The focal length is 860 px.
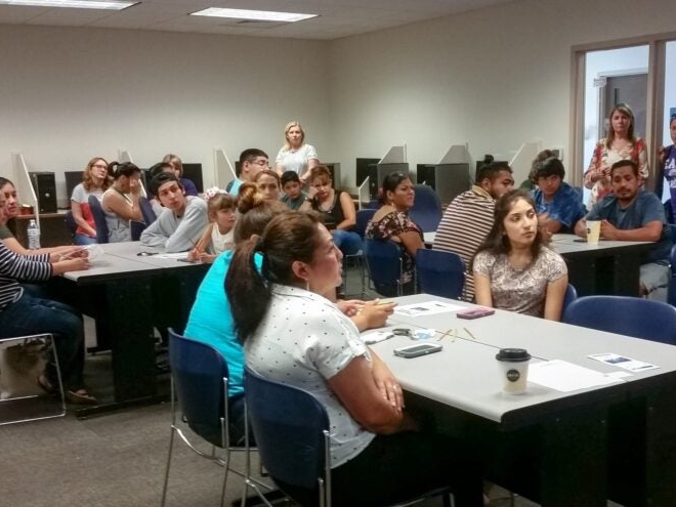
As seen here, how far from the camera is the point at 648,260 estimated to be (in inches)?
214

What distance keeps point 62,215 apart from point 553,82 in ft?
17.0

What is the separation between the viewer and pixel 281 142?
36.1ft

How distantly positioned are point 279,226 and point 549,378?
83 centimetres

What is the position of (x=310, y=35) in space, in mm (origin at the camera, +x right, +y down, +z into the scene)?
(-332, -2706, 10731)

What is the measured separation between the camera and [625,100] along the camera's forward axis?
31.0ft

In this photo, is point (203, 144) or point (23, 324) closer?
point (23, 324)

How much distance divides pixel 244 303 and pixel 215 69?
8.68 meters

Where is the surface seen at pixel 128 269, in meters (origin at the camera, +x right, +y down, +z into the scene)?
(-1.08, 0.08, 4.53)

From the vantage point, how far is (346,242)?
714 cm

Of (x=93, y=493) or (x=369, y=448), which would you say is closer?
(x=369, y=448)

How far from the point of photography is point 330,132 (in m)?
11.5

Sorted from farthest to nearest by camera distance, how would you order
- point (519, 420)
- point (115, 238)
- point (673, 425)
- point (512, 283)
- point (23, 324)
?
1. point (115, 238)
2. point (23, 324)
3. point (512, 283)
4. point (673, 425)
5. point (519, 420)

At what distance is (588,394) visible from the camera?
214 centimetres

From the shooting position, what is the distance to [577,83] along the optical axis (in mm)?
7823

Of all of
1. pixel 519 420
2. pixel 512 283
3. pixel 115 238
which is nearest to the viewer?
pixel 519 420

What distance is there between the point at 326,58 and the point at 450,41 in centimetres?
251

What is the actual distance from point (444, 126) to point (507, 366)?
769 cm

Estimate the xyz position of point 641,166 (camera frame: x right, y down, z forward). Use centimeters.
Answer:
(245, -70, 680)

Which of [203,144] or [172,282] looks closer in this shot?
[172,282]

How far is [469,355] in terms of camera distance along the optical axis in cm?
256

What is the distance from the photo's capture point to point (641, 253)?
5.32 meters

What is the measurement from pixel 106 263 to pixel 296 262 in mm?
2748
